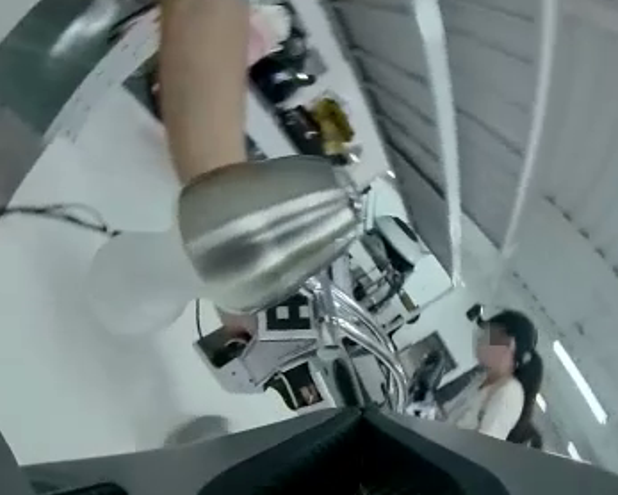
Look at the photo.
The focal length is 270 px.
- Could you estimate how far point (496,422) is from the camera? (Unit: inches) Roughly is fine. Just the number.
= 22
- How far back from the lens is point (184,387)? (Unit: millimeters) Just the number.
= 337
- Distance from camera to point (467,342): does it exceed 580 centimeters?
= no
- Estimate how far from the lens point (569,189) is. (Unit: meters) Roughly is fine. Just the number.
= 1.67
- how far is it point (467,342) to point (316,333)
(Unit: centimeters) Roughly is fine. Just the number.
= 518
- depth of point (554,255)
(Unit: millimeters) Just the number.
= 2264
